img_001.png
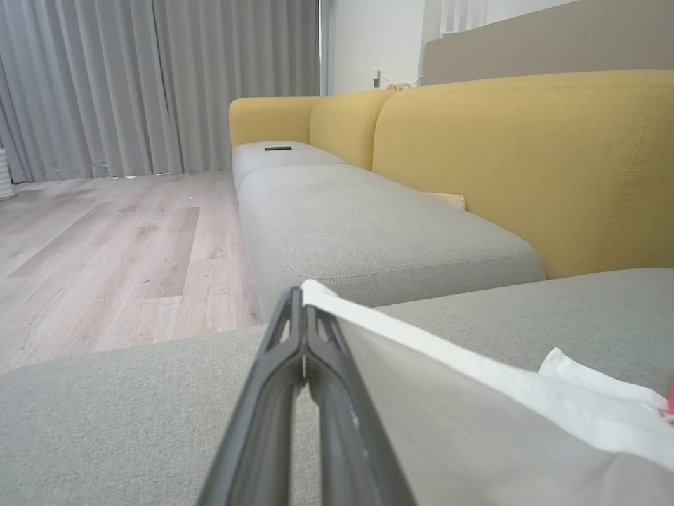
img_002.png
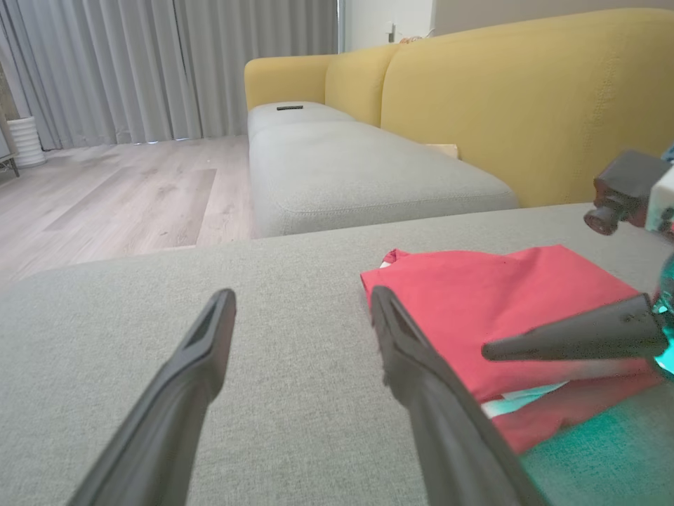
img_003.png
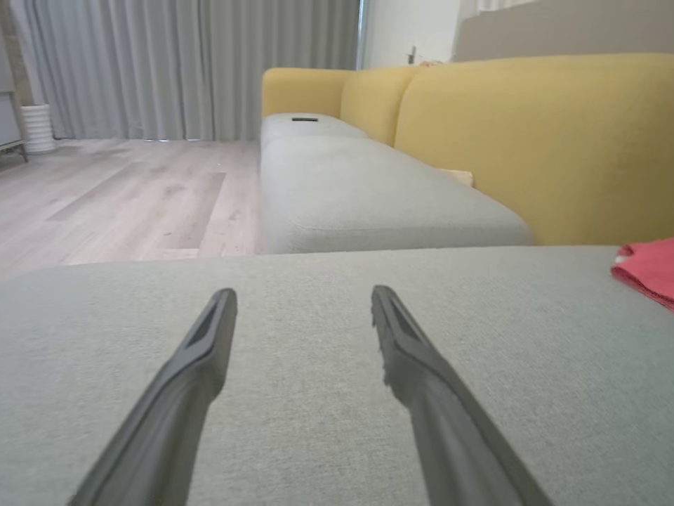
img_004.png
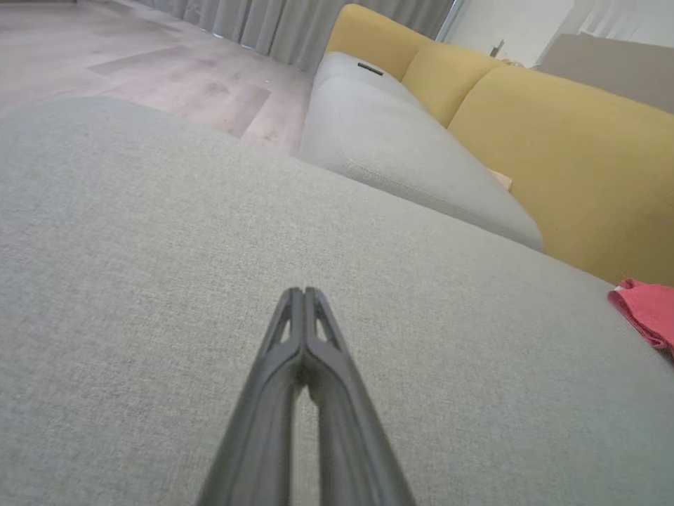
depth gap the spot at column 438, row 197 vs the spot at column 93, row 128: 417mm
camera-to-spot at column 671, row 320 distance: 468mm
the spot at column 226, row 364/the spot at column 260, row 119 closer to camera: The spot at column 226, row 364
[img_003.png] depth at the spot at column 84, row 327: 287mm
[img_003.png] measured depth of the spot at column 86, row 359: 252mm
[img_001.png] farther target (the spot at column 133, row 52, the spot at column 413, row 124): The spot at column 133, row 52
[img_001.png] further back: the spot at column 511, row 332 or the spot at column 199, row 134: The spot at column 199, row 134
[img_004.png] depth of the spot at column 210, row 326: 197mm
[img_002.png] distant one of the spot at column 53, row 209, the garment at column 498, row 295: The spot at column 53, row 209
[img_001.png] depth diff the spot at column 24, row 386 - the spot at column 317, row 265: -327mm
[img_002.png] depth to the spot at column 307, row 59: 2681mm
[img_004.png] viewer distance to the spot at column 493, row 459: 217mm
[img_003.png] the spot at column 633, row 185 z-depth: 680mm
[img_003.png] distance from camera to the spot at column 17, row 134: 2171mm
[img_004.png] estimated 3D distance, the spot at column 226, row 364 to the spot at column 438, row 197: 640mm
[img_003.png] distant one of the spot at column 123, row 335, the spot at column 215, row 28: The spot at column 215, row 28
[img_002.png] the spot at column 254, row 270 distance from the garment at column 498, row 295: 241mm
